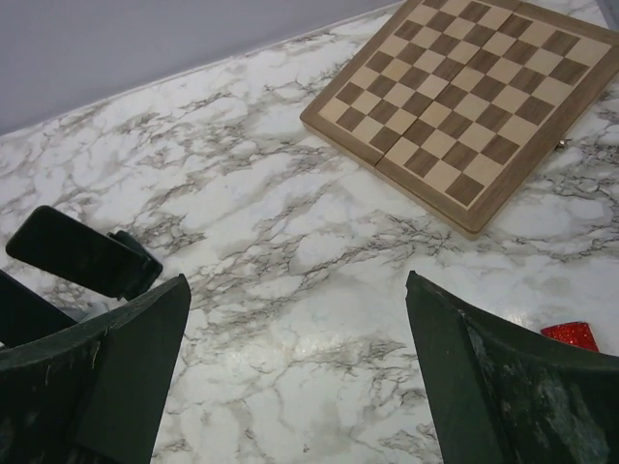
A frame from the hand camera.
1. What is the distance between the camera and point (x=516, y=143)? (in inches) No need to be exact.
Approx. 17 in
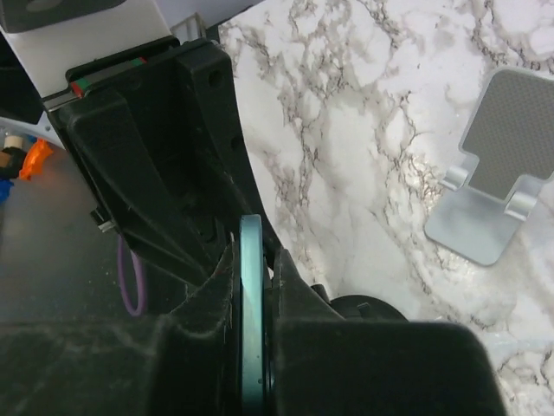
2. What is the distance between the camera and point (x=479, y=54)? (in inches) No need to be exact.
Approx. 14 in
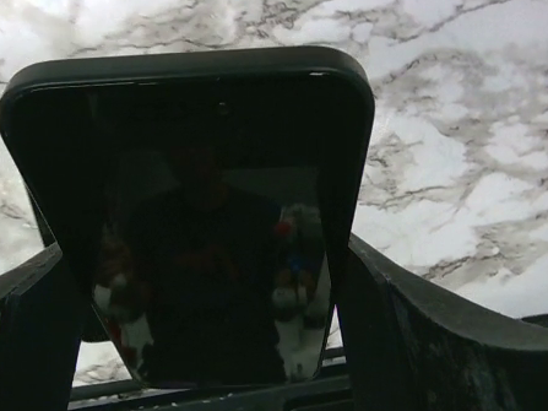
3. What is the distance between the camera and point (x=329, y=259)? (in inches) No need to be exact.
Approx. 5 in
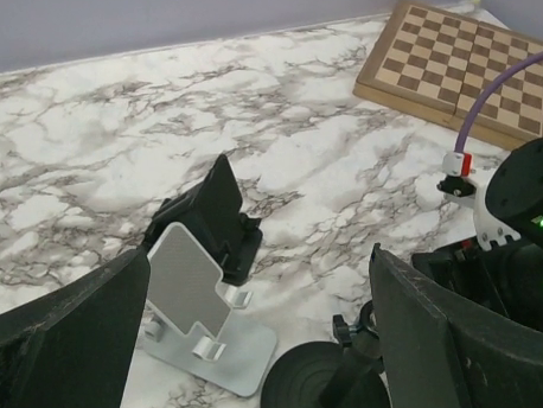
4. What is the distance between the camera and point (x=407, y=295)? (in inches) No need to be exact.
Approx. 4 in
